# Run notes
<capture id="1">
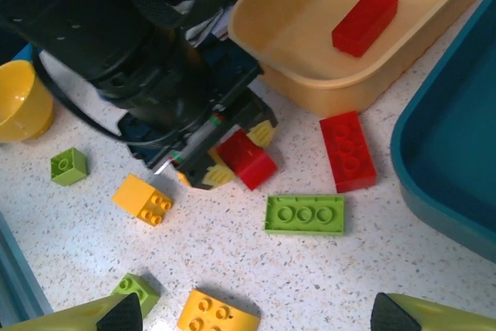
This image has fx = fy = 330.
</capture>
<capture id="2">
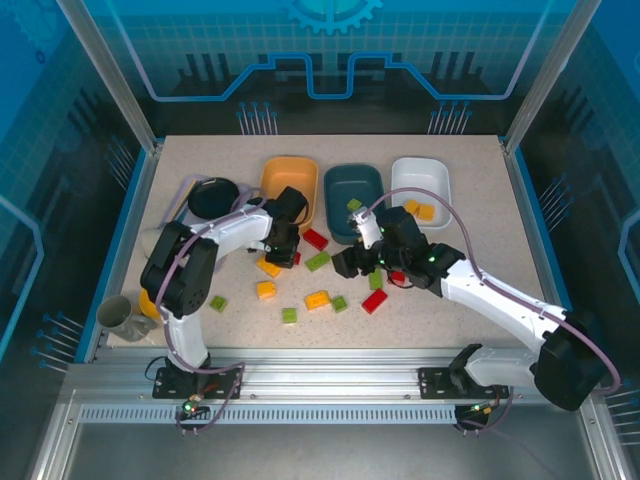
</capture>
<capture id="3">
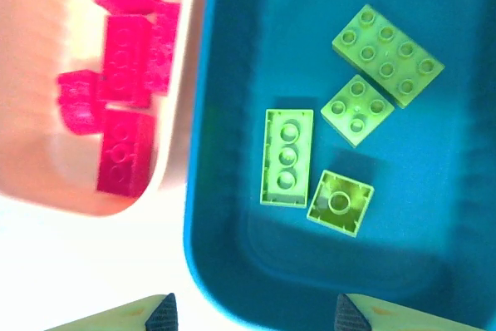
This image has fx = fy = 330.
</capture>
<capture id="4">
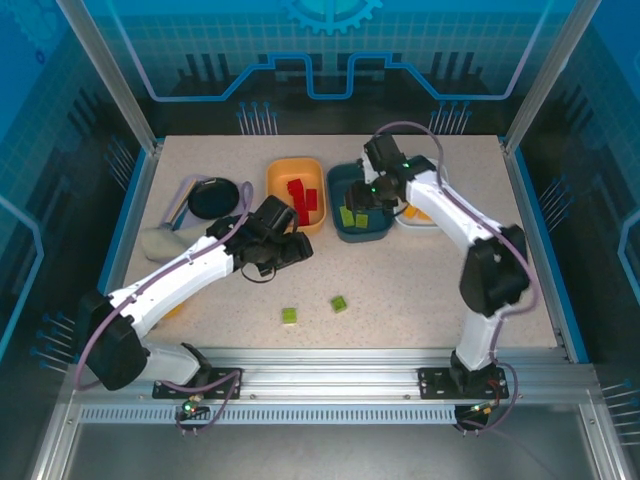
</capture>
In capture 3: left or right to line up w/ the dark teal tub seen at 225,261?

Left.

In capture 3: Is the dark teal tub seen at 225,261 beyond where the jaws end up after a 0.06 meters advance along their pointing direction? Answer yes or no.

Yes.

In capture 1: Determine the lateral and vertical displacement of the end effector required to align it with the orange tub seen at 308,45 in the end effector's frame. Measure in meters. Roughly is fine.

0.06 meters right / 0.06 meters up.

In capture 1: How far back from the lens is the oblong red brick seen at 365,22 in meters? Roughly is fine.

0.30 meters.

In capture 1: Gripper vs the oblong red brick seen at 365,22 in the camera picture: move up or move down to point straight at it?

Up.

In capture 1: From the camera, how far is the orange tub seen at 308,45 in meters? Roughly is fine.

0.35 meters.

